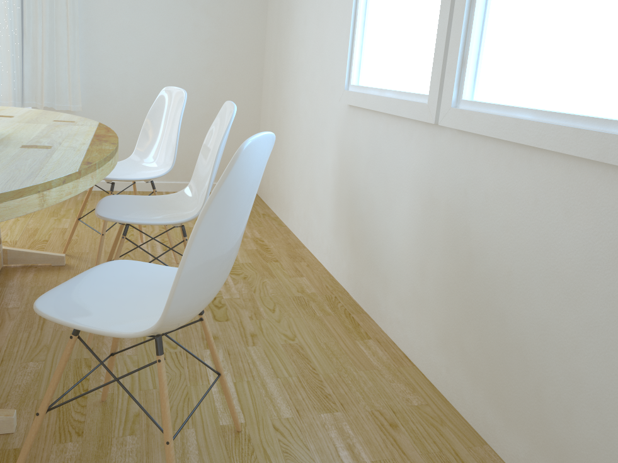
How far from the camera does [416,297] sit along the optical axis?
2110 millimetres

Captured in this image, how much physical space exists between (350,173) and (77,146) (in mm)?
1296

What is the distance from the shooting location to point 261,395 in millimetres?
1848

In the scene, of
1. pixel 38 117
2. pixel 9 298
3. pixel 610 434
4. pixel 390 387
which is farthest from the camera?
pixel 38 117

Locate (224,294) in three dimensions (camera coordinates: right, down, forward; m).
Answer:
(-0.39, 0.29, 2.60)

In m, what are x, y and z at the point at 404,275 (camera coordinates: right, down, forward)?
(0.37, 0.17, 2.19)

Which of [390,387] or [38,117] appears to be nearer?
[390,387]

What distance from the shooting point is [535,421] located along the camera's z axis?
151 cm

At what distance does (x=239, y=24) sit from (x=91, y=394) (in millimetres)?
3262

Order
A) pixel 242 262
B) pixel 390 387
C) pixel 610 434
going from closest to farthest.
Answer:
pixel 610 434 < pixel 390 387 < pixel 242 262

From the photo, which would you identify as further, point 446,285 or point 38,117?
point 38,117

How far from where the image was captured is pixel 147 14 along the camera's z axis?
13.2 ft

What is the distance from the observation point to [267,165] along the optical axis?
14.1 feet

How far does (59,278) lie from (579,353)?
7.22 feet

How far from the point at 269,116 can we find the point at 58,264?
2043 millimetres

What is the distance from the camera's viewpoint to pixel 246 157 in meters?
1.14

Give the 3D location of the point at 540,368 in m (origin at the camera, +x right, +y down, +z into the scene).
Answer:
(0.61, 0.36, 1.49)

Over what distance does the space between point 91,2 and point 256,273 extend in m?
2.48

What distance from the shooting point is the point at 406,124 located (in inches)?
84.9

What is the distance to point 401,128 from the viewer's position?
2.20 m

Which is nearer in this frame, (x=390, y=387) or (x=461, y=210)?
(x=461, y=210)

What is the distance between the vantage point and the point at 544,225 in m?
1.46

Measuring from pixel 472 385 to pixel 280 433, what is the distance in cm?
62
